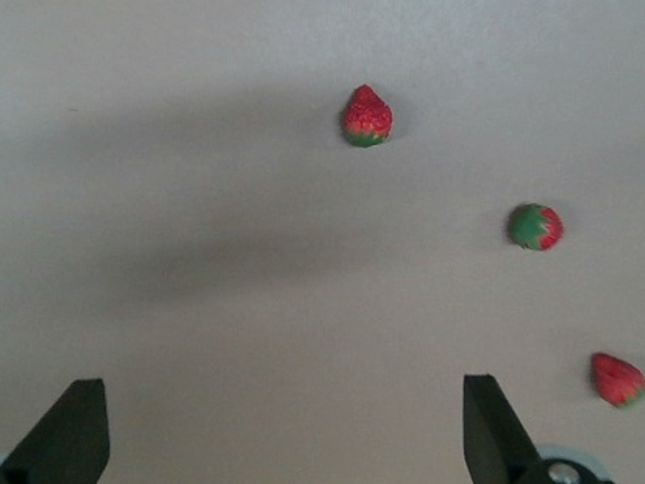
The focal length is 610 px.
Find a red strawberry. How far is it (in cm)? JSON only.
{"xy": [619, 381], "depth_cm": 41.9}
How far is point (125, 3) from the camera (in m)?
0.393
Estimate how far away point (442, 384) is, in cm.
44.2
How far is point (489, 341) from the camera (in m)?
0.436
